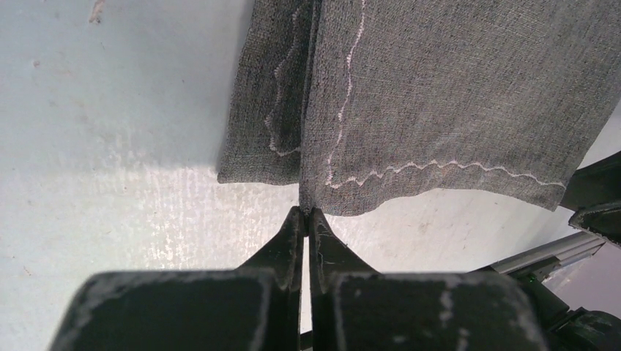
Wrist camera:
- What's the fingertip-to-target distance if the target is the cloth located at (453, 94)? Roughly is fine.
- 11 cm, roughly.
